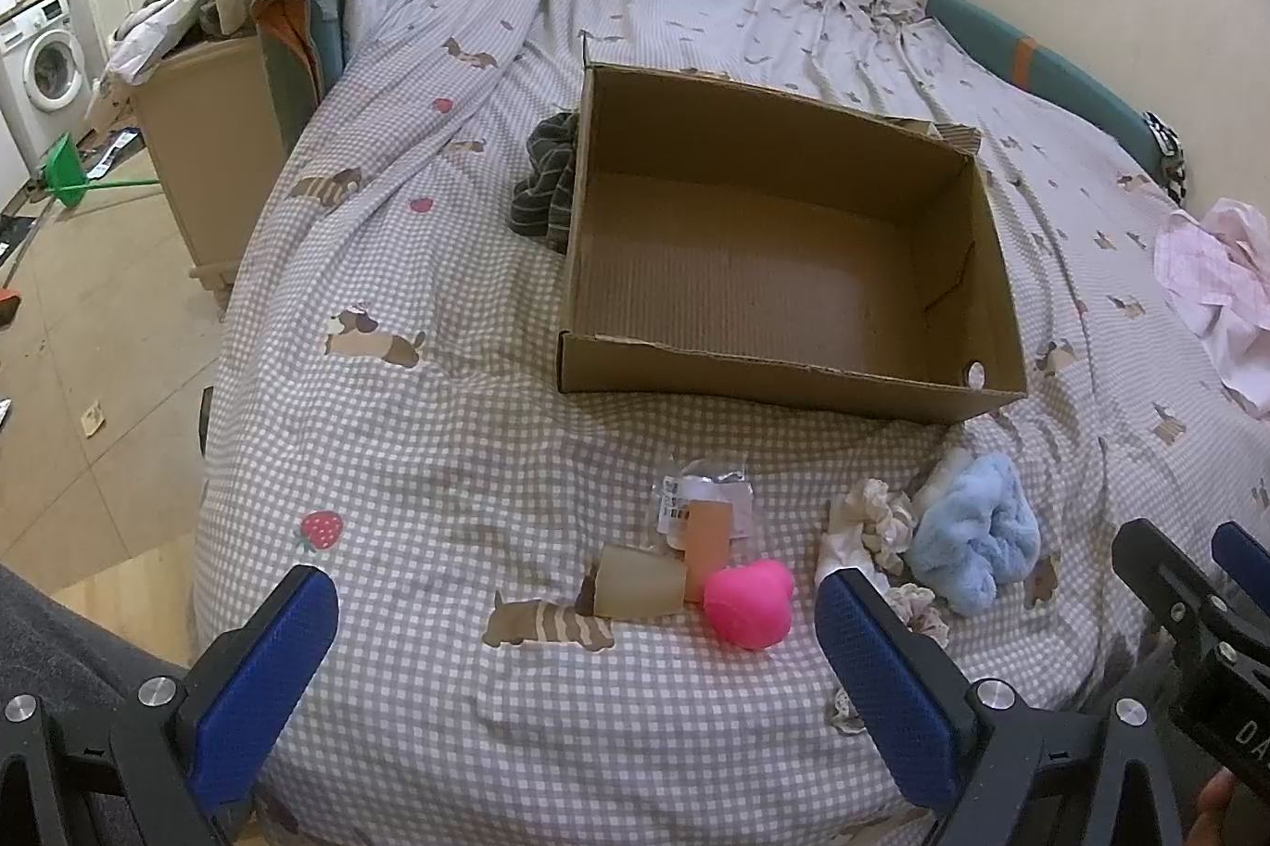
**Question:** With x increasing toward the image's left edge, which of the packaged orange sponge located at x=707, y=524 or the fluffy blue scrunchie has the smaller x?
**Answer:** the fluffy blue scrunchie

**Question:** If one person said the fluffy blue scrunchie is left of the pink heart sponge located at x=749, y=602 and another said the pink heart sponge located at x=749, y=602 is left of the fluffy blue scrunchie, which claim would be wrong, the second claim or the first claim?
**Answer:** the first claim

